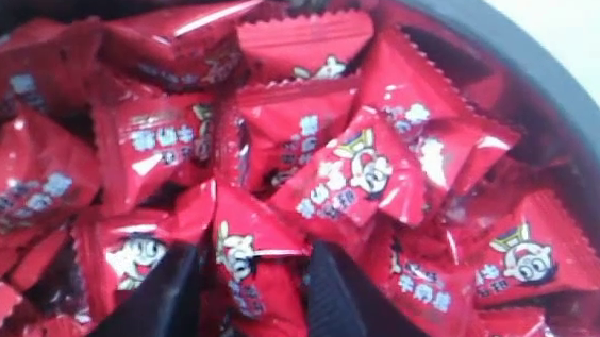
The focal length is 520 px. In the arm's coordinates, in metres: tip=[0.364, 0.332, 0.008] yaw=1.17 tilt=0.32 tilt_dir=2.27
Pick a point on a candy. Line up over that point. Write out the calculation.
Candy: pixel (305, 46)
Where the gripper would land: (255, 278)
Gap right in the image ≈ 0.008 m
Gap up in the image ≈ 0.052 m
Image right, in the arm's axes = (cos(yaw), sin(yaw)) = (cos(1.17), sin(1.17)) = (0.390, 0.921)
Image up, in the arm's axes = (-sin(yaw), cos(yaw)) = (-0.921, 0.390)
Move = gap right × image right + gap up × image up = 0.008 × (0.390, 0.921) + 0.052 × (-0.921, 0.390) = (-0.045, 0.028) m
Target = tip + move = (0.364, 0.332) + (-0.045, 0.028) = (0.319, 0.360) m
Length of the move = √((-0.045)² + 0.028²) = 0.053 m
Lined up already (within 0.02 m)? 0.053 ≥ 0.02, so no
